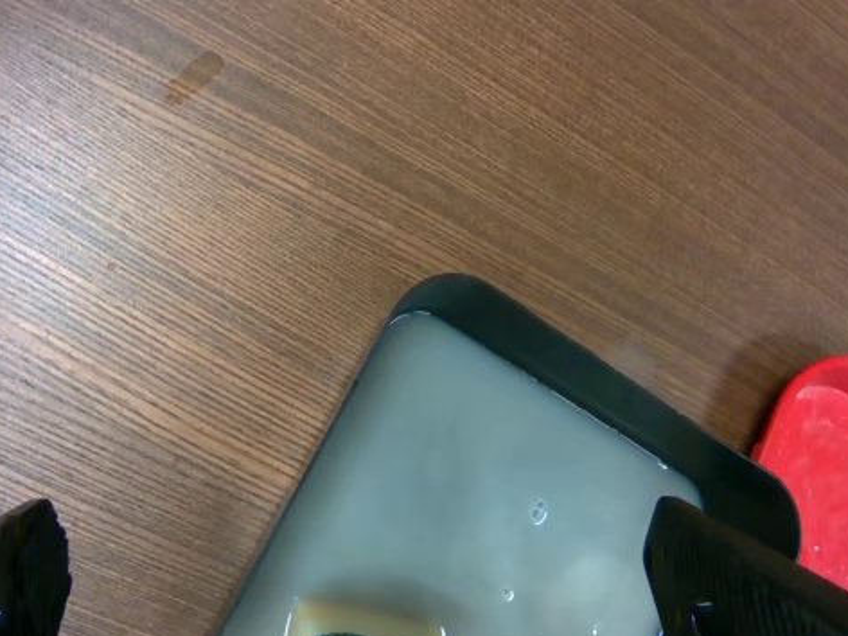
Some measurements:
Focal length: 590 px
From the fingertips, how far forward (along the gripper axis) is the red tray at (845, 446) (cm)?
15.9
If you want to line up with the red tray, is it a left or a right move?
right
